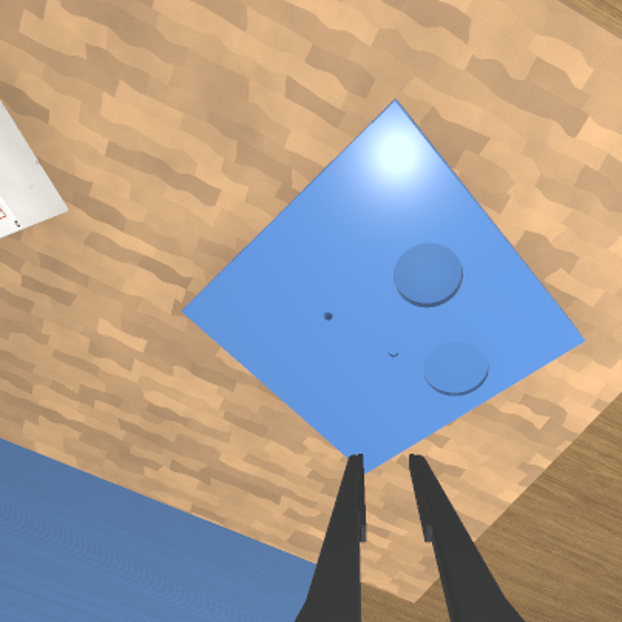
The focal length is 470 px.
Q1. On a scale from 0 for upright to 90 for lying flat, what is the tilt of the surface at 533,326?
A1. ~90 deg

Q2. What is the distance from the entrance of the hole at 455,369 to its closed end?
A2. ~0.4 cm

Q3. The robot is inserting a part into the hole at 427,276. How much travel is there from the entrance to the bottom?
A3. ~0.7 cm

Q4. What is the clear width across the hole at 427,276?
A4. ~4.5 cm

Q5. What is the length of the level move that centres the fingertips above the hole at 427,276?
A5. ~3.2 cm

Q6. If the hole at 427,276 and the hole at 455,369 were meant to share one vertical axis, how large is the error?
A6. ~7.5 cm

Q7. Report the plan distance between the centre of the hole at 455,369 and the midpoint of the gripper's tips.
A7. ~10.6 cm

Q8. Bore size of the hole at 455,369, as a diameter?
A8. ~4.6 cm

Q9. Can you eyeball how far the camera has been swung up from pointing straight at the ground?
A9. ~28 deg

